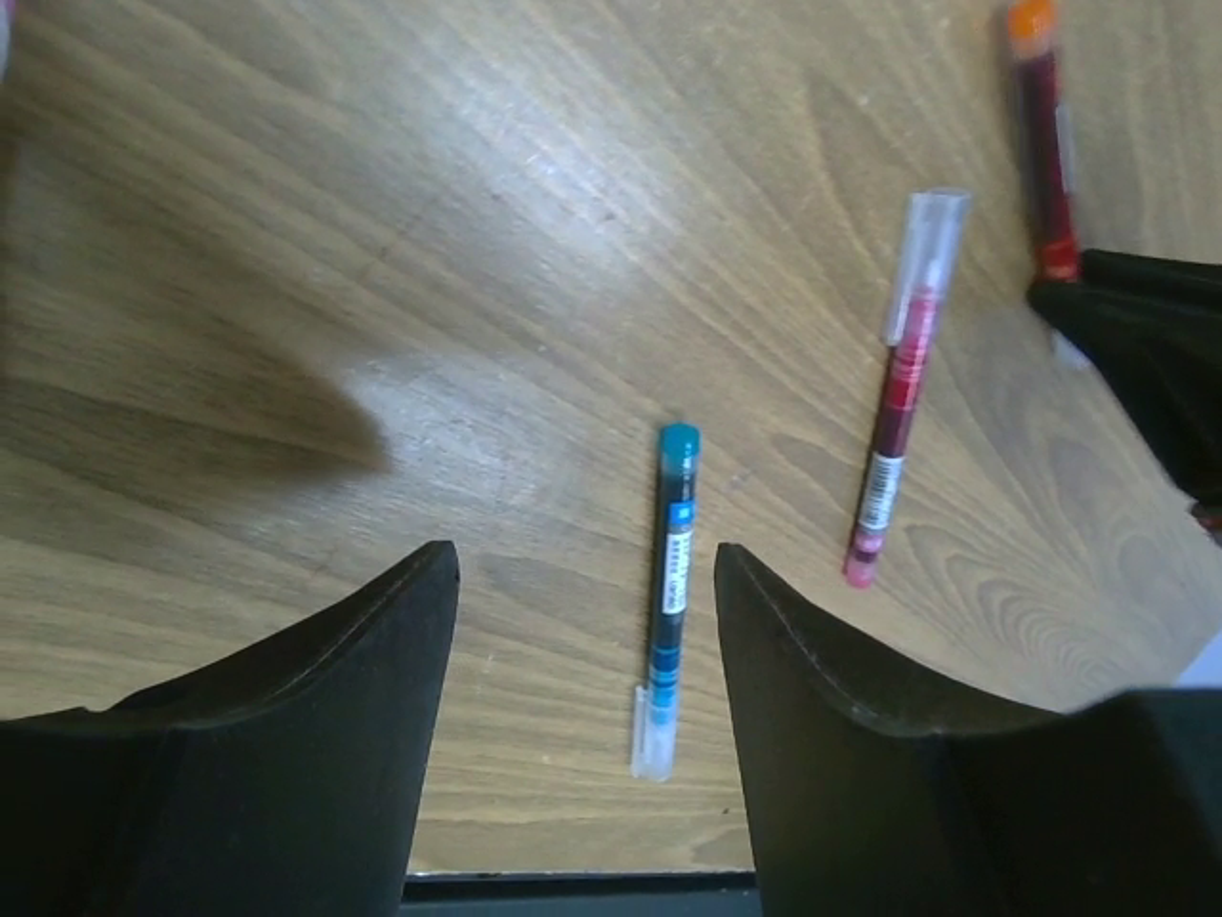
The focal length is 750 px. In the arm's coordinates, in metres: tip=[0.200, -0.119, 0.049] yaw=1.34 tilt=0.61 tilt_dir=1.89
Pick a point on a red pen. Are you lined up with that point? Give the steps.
Red pen: pixel (936, 211)
Spot straight below the gripper: (503, 470)
Gap right in the picture ≈ 0.126 m
Gap up in the picture ≈ 0.046 m
Picture right, in the arm's axes = (cos(yaw), sin(yaw)) = (cos(1.34), sin(1.34)) = (0.229, 0.973)
Picture up, in the arm's axes = (-sin(yaw), cos(yaw)) = (-0.973, 0.229)
Move = gap right · picture right + gap up · picture up = 0.126 · (0.229, 0.973) + 0.046 · (-0.973, 0.229) = (-0.016, 0.133) m
Goal = tip + move = (0.200, -0.119) + (-0.016, 0.133) = (0.184, 0.014) m
Distance to move = √((-0.016)² + 0.133²) = 0.134 m
Lined up (within 0.02 m)? 0.134 ≥ 0.02, so no
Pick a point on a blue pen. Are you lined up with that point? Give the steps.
Blue pen: pixel (655, 725)
Spot straight below the gripper: (503, 470)
Gap right in the picture ≈ 0.042 m
Gap up in the picture ≈ -0.111 m
Picture right, in the arm's axes = (cos(yaw), sin(yaw)) = (cos(1.34), sin(1.34)) = (0.229, 0.973)
Picture up, in the arm's axes = (-sin(yaw), cos(yaw)) = (-0.973, 0.229)
Move = gap right · picture right + gap up · picture up = 0.042 · (0.229, 0.973) + (-0.111) · (-0.973, 0.229) = (0.118, 0.015) m
Goal = tip + move = (0.200, -0.119) + (0.118, 0.015) = (0.318, -0.104) m
Distance to move = √(0.118² + 0.015²) = 0.119 m
Lined up (within 0.02 m)? 0.119 ≥ 0.02, so no
